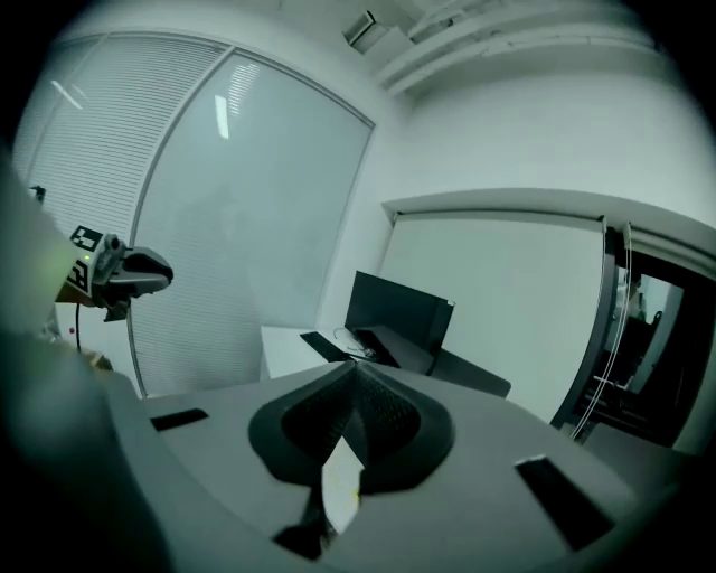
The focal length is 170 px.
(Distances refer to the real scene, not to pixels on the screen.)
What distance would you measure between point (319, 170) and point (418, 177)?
63.8 centimetres

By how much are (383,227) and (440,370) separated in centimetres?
103.7

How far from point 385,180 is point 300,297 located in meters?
1.06

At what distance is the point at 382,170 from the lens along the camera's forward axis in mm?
1150

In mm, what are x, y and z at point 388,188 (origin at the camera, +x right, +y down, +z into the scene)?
(216, -725, 1191)

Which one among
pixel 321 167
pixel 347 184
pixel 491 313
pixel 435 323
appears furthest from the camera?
pixel 347 184

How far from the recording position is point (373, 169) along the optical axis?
1105 millimetres

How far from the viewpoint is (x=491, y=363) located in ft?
2.02

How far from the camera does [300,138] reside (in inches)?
31.14

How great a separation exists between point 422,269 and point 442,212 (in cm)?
39.2

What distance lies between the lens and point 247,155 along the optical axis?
666 mm

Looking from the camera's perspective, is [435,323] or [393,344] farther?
[393,344]

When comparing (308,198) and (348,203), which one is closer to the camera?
(308,198)

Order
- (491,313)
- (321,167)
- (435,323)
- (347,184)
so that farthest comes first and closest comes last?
1. (347,184)
2. (321,167)
3. (491,313)
4. (435,323)

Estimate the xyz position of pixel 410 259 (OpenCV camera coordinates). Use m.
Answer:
(0.332, -0.162, 1.104)

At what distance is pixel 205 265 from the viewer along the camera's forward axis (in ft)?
2.24

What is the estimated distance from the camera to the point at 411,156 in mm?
1062

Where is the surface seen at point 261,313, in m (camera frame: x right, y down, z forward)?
(-0.582, 0.180, 0.903)

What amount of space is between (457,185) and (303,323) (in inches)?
48.63

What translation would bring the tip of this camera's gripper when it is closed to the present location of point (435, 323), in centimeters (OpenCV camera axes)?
(27.3, 9.2, 45.6)

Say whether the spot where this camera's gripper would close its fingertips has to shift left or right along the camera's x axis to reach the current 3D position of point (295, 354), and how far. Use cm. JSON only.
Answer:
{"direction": "left", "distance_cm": 31.0}

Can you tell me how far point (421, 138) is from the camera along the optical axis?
1.01 metres

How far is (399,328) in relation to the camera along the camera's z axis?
0.69 metres

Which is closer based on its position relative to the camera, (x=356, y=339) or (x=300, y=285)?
(x=300, y=285)

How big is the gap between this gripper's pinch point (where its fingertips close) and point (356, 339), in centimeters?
106.4

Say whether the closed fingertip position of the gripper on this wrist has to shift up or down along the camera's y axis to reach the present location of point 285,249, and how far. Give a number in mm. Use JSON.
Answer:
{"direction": "up", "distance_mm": 249}

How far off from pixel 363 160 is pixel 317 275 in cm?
87.5
